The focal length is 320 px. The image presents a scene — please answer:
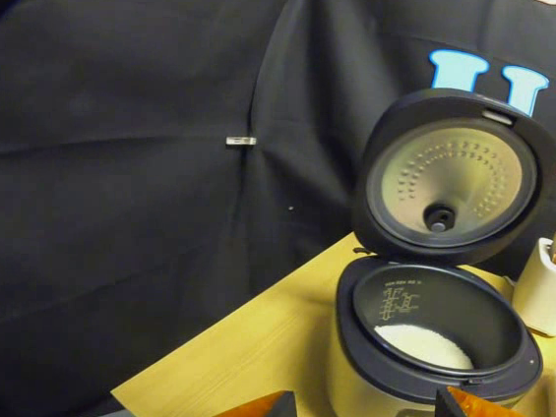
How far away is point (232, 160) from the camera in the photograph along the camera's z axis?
1012 millimetres

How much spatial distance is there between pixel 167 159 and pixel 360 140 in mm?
542

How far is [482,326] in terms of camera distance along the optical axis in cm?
31.5

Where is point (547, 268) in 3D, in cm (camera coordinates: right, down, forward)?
(48.9, 11.3, 41.0)

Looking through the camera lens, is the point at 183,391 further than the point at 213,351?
No

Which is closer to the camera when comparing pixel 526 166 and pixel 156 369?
pixel 526 166

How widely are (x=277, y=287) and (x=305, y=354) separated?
0.198 meters

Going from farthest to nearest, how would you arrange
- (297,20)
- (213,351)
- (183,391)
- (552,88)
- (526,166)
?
1. (297,20)
2. (552,88)
3. (213,351)
4. (183,391)
5. (526,166)

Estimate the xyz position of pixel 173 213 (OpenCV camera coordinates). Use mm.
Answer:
(-302, 9, 871)

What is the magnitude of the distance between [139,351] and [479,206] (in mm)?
982

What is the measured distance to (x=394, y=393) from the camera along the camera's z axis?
19.7 centimetres

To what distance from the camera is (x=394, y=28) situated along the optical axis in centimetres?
79.0

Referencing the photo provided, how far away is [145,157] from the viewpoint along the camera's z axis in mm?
746

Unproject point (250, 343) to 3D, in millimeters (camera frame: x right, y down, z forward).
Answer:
(-52, 226, 436)

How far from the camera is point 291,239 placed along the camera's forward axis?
107.5 cm

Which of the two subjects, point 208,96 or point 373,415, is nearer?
point 373,415

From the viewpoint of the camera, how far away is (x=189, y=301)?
98.6 centimetres

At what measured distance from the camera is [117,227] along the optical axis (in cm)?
72.5

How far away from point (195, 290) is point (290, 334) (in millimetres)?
623

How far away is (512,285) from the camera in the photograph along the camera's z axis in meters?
0.603

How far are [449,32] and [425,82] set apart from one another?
0.688 feet

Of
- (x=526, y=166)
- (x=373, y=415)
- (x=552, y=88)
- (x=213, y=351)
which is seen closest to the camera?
(x=373, y=415)

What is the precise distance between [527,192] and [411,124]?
0.179m
